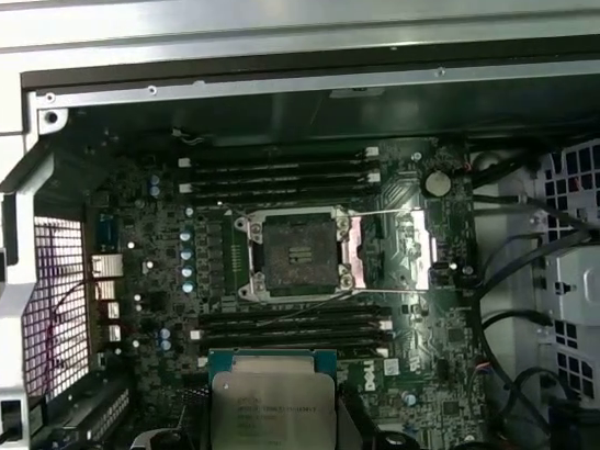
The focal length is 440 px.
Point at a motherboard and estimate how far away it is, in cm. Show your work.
Position in the image: (335, 246)
Edge pixels: (97, 299), (469, 295)
Apparent span = √((469 − 97)² + (299 − 295)²) = 372 px
True span ≈ 29.4 cm
Distance from the camera = focal length × true span ÷ apparent span = 440 × 29.4 ÷ 372 = 34.8 cm
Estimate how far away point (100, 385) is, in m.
0.32
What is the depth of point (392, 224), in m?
0.35
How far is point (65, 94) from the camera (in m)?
0.21
